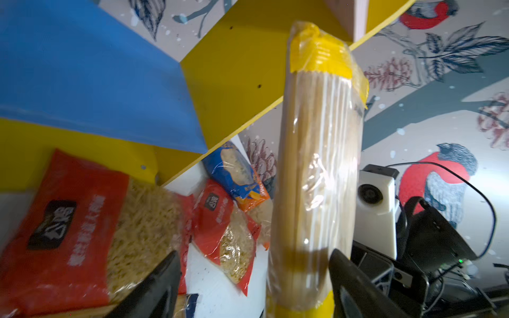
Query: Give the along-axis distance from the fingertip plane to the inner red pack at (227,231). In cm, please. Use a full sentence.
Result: Projected onto the approach axis, the distance from the fingertips to the inner red pack at (227,231) comes to 22.5 centimetres.
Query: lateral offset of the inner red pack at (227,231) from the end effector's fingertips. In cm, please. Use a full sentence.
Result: I need to move sideways to line up with the inner red pack at (227,231), and the move is 5.5 centimetres left.
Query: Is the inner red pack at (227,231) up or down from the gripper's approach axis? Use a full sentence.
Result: In the gripper frame, the vertical direction toward the inner red pack at (227,231) is down.
